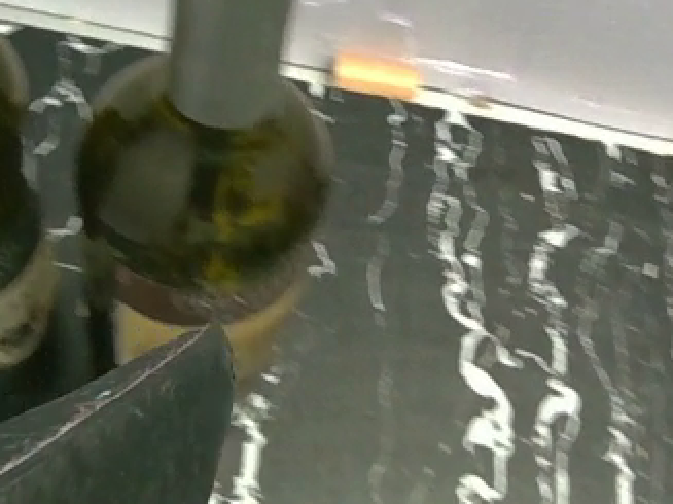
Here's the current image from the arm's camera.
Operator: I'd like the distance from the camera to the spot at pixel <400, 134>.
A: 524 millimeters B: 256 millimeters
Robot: A
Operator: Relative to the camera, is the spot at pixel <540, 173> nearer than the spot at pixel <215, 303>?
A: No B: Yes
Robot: A
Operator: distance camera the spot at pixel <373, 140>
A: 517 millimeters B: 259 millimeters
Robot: A
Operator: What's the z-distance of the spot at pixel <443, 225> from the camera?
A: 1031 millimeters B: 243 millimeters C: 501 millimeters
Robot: C
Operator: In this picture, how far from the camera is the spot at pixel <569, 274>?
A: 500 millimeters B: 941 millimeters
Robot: A
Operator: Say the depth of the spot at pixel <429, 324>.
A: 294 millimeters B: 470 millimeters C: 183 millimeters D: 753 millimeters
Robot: B
